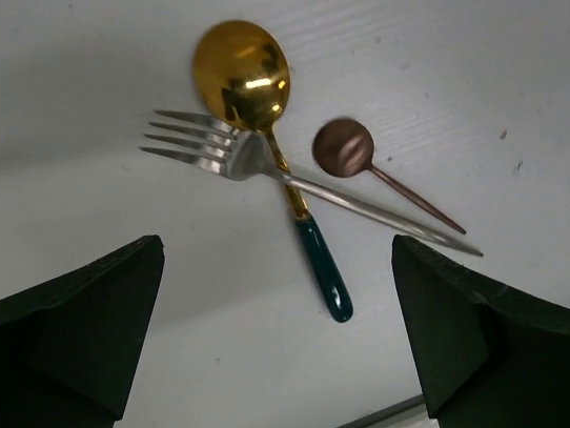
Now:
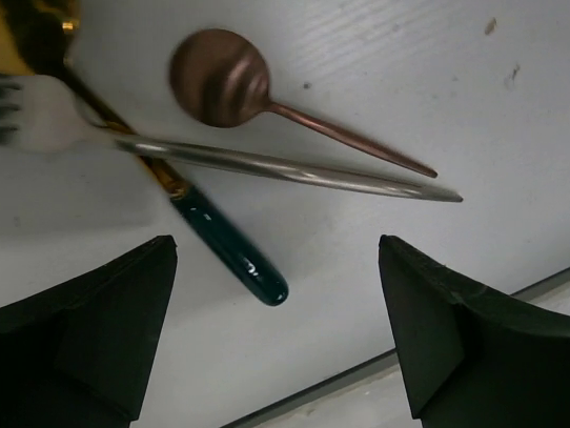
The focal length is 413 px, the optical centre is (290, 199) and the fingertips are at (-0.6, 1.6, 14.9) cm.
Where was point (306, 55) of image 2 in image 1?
[392, 140]
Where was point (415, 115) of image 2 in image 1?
[455, 186]
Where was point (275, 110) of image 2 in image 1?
[371, 170]
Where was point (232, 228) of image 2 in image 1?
[327, 252]
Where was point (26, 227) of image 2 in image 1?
[197, 232]
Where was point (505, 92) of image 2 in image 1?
[512, 178]
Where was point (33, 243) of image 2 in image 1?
[197, 243]
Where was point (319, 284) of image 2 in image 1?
[374, 313]
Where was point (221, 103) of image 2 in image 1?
[339, 161]
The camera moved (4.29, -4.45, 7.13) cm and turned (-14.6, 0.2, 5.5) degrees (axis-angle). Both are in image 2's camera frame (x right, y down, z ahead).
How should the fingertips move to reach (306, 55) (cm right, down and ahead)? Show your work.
Same point in image 1: (392, 140)
Lens distortion: small
Corrected for the turn = (392, 140) rotated by (14.6, -0.2, -5.5) degrees = (386, 16)
Shift in x = 386 − 306 = 80 px
Pixels from centre = 386 − 290 = 96 px
Depth = (focal length × move right − pixels from centre × move ahead) / shift = (413 × 4.29 − 96 × 7.13) / 80 = (1771.77 − 684.48) / 80 = 1087.29 / 80 = 13.6 cm
Right of the camera = (x − centre x) × depth / focal length = (306 − 290) × 13.6 / 413 = 0.5 cm
Down from the camera = (y − centre y) × depth / focal length = (55 − 199) × 13.6 / 413 = -4.7 cm
Offset = (right, down, depth) − fingertips = (0.5, -4.7, 13.6) − (-0.6, 1.6, 14.9) = (1.1, -6.3, -1.3) cm
If I closed now, would that point be between the fingertips? no
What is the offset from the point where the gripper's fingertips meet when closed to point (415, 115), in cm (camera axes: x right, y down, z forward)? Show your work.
Same point in image 1: (455, 186)
Lens distortion: small
Corrected for the turn = (455, 186) rotated by (14.6, -0.2, -5.5) degrees = (454, 61)
Shift in y = 61 − 115 = -54 px
Pixels from centre = 61 − 199 = -138 px
Depth = (focal length × move down − pixels from centre × move ahead) / shift = (413 × (-4.45) − (-138) × 7.13) / (-54) = (-1837.85 − (-983.94)) / (-54) = -853.91 / (-54) = 15.8 cm
Right of the camera = (x − centre x) × depth / focal length = (415 − 290) × 15.8 / 413 = 4.8 cm
Down from the camera = (y − centre y) × depth / focal length = (115 − 199) × 15.8 / 413 = -3.2 cm
Offset = (right, down, depth) − fingertips = (4.8, -3.2, 15.8) − (-0.6, 1.6, 14.9) = (5.4, -4.8, 0.9) cm
If I closed now, would that point be between the fingertips? no
